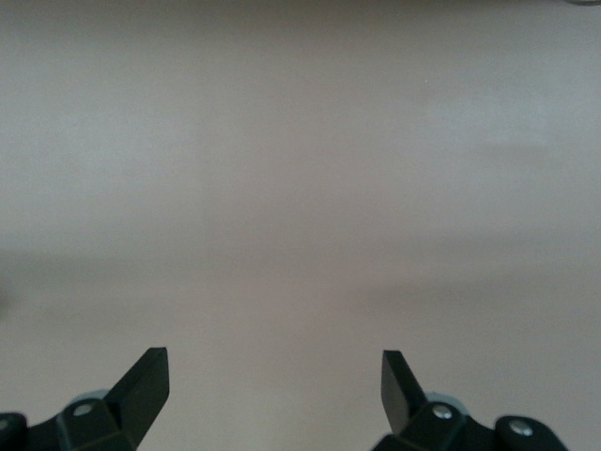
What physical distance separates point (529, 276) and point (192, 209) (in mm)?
567

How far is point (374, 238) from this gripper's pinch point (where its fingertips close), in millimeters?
446

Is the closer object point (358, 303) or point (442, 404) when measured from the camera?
point (442, 404)

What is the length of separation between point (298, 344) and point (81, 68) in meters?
0.548

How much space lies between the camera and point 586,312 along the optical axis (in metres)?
0.618

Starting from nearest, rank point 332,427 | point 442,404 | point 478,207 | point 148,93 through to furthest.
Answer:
point 442,404, point 148,93, point 478,207, point 332,427

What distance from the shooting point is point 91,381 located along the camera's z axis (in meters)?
0.611

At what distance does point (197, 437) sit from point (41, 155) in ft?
1.746

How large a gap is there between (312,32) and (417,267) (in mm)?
403

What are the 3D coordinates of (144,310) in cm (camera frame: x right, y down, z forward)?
(-26.1, 13.8, 59.5)

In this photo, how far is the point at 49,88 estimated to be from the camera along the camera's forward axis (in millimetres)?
543

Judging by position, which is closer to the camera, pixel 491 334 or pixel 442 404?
pixel 442 404

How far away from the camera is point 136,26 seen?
1.752 ft

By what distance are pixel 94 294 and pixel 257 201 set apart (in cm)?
30.9

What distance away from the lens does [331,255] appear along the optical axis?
1.939 feet

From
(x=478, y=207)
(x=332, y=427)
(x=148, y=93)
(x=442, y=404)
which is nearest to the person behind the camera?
(x=442, y=404)

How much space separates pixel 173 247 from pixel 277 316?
20.3 centimetres

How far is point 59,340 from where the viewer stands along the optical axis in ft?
1.965

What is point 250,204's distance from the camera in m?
0.576

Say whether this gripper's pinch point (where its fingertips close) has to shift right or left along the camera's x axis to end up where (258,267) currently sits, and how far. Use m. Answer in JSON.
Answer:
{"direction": "left", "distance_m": 0.061}

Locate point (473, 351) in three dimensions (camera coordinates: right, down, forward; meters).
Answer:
(0.295, 0.215, 0.622)

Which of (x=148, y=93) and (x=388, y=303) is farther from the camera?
(x=388, y=303)

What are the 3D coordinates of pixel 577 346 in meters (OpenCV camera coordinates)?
(0.477, 0.208, 0.627)

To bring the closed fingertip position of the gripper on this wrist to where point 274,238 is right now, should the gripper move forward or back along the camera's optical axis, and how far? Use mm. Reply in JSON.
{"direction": "forward", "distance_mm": 421}

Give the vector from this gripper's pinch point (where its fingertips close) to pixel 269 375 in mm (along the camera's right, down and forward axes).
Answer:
(-47, 193, 454)

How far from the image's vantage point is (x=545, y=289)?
24.02 inches

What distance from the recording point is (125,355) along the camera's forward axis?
1.988ft
